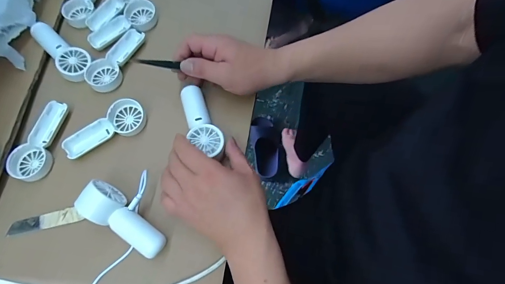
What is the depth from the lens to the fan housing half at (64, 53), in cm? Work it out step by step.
Edges: (29, 30), (86, 69)
Actual size across the view ≈ 10.1 cm
Apparent size = √((86 - 29)² + (69 - 30)²) = 69 px
Focal length ≈ 280 px
Depth = focal length · actual size / apparent size = 280 · 10.1 / 69 = 41.0 cm
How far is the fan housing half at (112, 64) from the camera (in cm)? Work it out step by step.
Edges: (144, 34), (91, 87)
Actual size across the view ≈ 11.1 cm
Apparent size = √((144 - 91)² + (87 - 34)²) = 75 px
Depth = focal length · actual size / apparent size = 280 · 11.1 / 75 = 41.4 cm
